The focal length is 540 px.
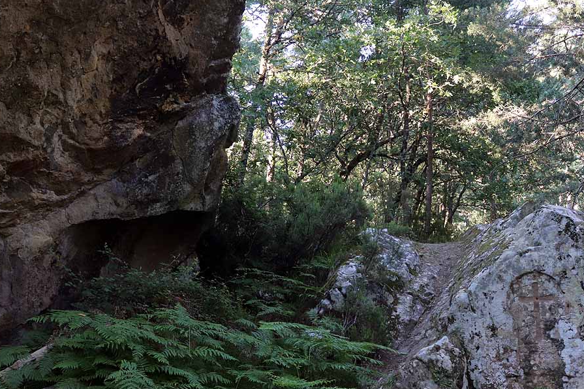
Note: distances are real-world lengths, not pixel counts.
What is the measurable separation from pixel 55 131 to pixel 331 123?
24.6 ft

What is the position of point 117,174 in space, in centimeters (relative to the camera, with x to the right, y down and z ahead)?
(-208, -24, 643)

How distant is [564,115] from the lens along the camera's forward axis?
10.8m

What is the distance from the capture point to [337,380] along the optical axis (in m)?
4.61

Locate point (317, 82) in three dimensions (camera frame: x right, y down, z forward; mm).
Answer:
(543, -2393, 11566)

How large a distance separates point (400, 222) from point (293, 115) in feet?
10.6

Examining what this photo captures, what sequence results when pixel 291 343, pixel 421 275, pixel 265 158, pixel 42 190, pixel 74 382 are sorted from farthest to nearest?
pixel 265 158 > pixel 421 275 > pixel 42 190 > pixel 291 343 > pixel 74 382

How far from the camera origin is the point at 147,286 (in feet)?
19.6

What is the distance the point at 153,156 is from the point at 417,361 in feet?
12.6

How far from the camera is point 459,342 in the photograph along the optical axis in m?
5.39

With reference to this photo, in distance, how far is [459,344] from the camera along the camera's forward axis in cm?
538

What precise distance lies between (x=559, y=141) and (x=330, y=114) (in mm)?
4708

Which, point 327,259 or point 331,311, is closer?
point 331,311

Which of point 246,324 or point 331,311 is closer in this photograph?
point 246,324

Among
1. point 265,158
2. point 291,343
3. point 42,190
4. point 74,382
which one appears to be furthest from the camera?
point 265,158

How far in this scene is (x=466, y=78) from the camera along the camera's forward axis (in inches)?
451

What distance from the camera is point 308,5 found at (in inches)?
473

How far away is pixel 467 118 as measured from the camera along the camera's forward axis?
12.4 m

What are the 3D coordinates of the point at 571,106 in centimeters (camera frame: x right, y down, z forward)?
(520, -165, 1012)

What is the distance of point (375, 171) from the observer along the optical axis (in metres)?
17.2

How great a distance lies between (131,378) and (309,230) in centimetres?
478

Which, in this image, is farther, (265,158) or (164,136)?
(265,158)

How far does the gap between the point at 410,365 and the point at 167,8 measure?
183 inches
